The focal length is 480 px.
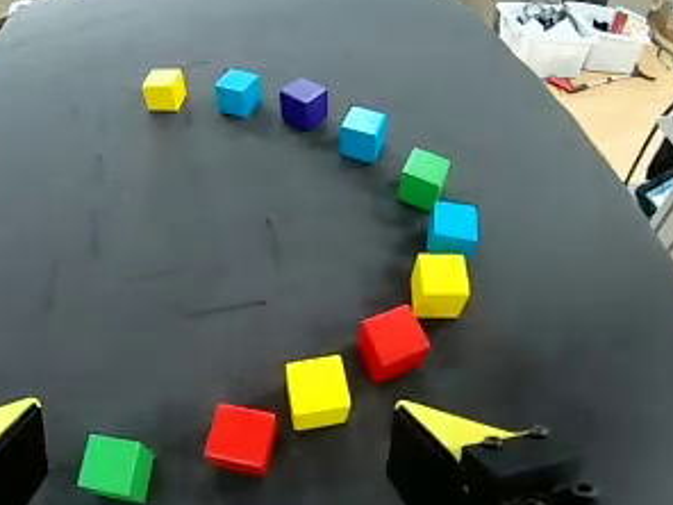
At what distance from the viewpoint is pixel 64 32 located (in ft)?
1.76

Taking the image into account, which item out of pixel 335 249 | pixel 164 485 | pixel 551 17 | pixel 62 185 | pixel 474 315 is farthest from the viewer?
pixel 551 17

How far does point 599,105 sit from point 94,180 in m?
2.07

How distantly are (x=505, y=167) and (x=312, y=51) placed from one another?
24.6 cm

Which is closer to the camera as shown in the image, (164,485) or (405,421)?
(405,421)

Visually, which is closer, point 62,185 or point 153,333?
point 153,333

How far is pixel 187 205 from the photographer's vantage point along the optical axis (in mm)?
353

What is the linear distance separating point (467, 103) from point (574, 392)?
0.948 feet

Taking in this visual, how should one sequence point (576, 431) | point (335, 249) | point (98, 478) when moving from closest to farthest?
point (98, 478)
point (576, 431)
point (335, 249)

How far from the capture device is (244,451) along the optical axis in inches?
8.71

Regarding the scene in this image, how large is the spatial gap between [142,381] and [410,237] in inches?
8.15

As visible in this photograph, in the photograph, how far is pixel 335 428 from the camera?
26.1 centimetres

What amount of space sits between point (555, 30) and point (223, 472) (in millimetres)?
2119

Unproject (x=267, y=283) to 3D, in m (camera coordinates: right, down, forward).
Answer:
(-0.046, 0.020, 0.316)

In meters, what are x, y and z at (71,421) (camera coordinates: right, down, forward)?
(-0.154, 0.106, 0.244)

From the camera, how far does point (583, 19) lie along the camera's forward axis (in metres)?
1.85

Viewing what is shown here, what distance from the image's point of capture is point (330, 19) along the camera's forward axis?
0.54 metres

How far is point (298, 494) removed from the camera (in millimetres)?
236

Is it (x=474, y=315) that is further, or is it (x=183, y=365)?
(x=474, y=315)

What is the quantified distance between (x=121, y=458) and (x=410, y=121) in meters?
0.36

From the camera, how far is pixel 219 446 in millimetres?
221

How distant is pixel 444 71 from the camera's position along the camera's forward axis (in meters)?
0.48

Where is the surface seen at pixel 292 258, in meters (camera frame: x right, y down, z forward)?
(-0.030, 0.004, 0.329)
